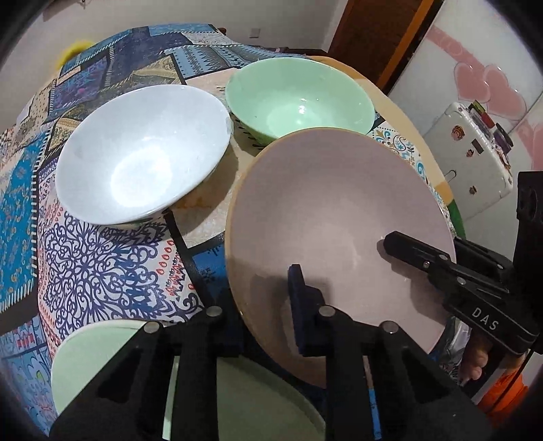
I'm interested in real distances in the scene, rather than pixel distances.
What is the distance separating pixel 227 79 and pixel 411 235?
0.324 meters

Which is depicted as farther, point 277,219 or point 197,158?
point 197,158

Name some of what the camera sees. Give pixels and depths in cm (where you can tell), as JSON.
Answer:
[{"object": "mint green bowl", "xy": [299, 102], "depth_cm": 21.5}, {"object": "wide pink bowl", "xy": [333, 210], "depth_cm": 14.7}, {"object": "mint green plate", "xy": [102, 356]}, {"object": "white appliance", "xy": [475, 163]}, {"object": "white bowl", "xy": [143, 153], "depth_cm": 16.0}]

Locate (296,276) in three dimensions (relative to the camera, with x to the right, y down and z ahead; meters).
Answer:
(0.012, 0.029, 0.102)

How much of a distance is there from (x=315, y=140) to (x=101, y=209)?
0.162 meters

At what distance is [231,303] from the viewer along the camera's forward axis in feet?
0.271

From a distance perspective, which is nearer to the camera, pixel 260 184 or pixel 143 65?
pixel 260 184

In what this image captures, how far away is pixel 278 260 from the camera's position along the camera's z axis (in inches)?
4.60

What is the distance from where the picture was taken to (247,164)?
0.567ft

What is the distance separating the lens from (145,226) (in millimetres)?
128

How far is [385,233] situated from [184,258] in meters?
0.147

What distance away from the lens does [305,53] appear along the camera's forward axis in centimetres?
157.3

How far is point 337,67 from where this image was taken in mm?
228

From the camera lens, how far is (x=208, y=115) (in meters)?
0.146

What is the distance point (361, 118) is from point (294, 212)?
12.5cm

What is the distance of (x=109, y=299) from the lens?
0.097m

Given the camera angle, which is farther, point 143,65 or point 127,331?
point 143,65

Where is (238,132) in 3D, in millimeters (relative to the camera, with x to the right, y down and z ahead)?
(-32, -85, 191)
